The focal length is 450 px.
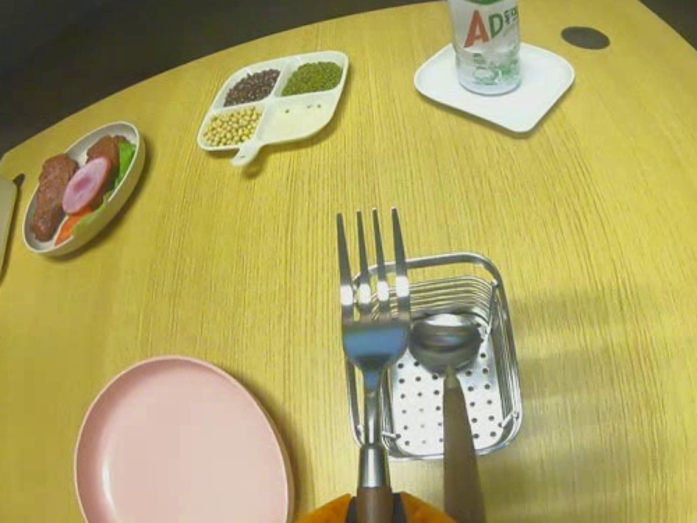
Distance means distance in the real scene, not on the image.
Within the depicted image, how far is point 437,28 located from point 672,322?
46.4cm

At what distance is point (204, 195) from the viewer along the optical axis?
0.425 m

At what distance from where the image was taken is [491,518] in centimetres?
21.2

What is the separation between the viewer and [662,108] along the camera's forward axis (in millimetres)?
338

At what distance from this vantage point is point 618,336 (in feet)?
0.823

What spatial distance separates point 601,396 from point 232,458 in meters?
0.250

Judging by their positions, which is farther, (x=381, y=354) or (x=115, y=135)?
(x=115, y=135)

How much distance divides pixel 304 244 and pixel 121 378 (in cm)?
19.1

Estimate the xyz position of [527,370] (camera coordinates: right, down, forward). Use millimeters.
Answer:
(112, 77, 258)

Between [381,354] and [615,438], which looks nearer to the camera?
[381,354]

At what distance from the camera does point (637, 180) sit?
307mm

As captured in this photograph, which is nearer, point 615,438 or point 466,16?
point 615,438

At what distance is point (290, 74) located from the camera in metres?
0.480

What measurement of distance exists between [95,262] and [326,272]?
0.268 metres

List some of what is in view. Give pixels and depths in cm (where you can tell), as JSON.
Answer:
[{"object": "table", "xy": [675, 261], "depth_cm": 26.4}, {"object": "pink plate", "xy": [181, 472], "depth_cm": 28.0}, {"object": "wire cutlery holder", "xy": [494, 387]}]

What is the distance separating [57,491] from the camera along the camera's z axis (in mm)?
301

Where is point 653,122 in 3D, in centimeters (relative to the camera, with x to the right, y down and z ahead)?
(27.9, -16.2, 33.3)

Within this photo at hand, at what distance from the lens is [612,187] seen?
311mm
